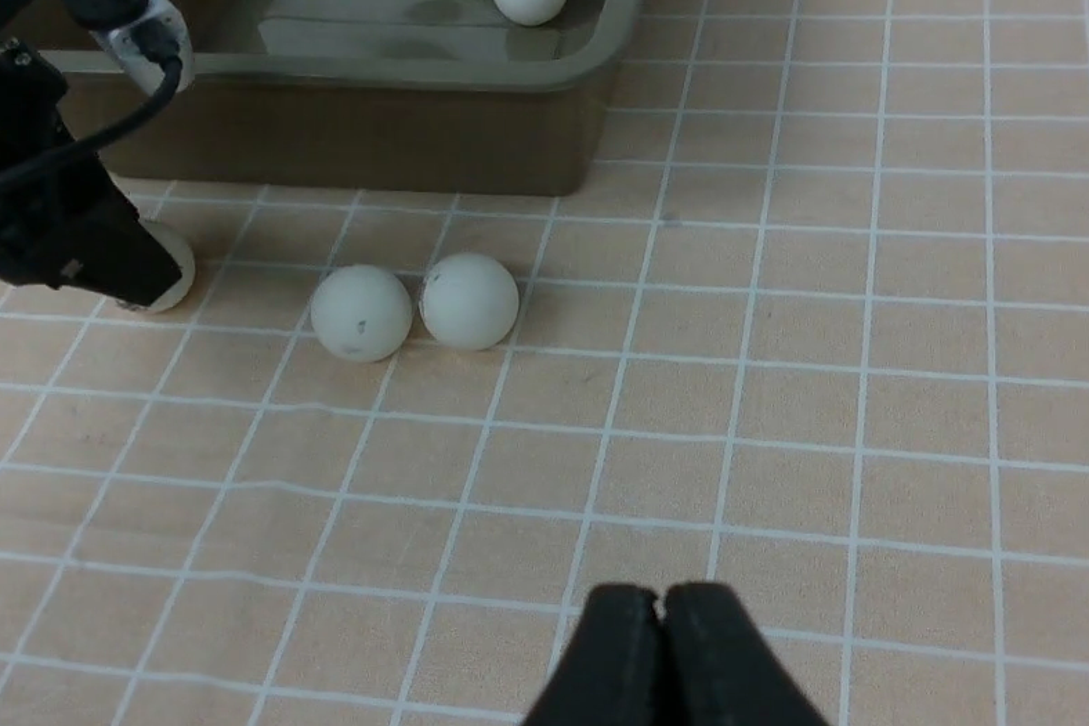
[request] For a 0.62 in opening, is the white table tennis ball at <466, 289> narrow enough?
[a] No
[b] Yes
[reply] a
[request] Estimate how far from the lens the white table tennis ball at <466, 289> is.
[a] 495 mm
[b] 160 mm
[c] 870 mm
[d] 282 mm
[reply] a
